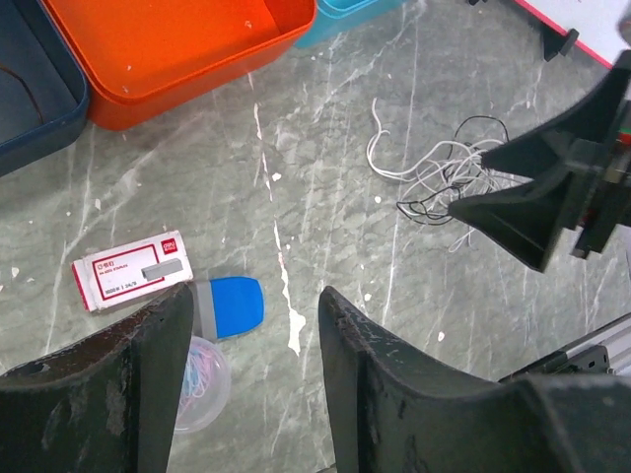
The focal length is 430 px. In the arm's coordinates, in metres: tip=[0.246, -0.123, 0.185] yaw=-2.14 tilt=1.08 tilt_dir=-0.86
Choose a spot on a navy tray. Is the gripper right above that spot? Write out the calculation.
Navy tray: pixel (13, 29)
Spot straight below the gripper: (143, 288)
Gap right in the picture ≈ -0.093 m
Gap up in the picture ≈ 0.166 m
Picture right, in the arm's axes = (cos(yaw), sin(yaw)) = (cos(-2.14), sin(-2.14)) = (-0.539, -0.842)
Picture up, in the arm's axes = (-sin(yaw), cos(yaw)) = (0.842, -0.539)
Move = gap right × picture right + gap up × picture up = -0.093 × (-0.539, -0.842) + 0.166 × (0.842, -0.539) = (0.190, -0.011) m
Target = tip + move = (0.246, -0.123) + (0.190, -0.011) = (0.436, -0.134) m
Distance to move = √(0.190² + (-0.011)²) = 0.190 m
Lined up (within 0.02 m)? 0.190 ≥ 0.02, so no
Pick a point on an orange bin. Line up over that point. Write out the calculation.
Orange bin: pixel (161, 49)
Spot straight below the gripper: (143, 288)
Gap right in the picture ≈ 0.003 m
Gap up in the picture ≈ 0.179 m
Picture right, in the arm's axes = (cos(yaw), sin(yaw)) = (cos(-2.14), sin(-2.14)) = (-0.539, -0.842)
Picture up, in the arm's axes = (-sin(yaw), cos(yaw)) = (0.842, -0.539)
Move = gap right × picture right + gap up × picture up = 0.003 × (-0.539, -0.842) + 0.179 × (0.842, -0.539) = (0.149, -0.099) m
Target = tip + move = (0.246, -0.123) + (0.149, -0.099) = (0.395, -0.222) m
Distance to move = √(0.149² + (-0.099)²) = 0.179 m
Lined up before the move (within 0.02 m)? 0.179 ≥ 0.02, so no
